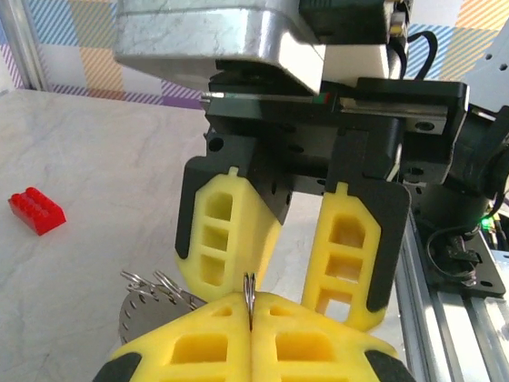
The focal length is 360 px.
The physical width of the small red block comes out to 3.5 cm.
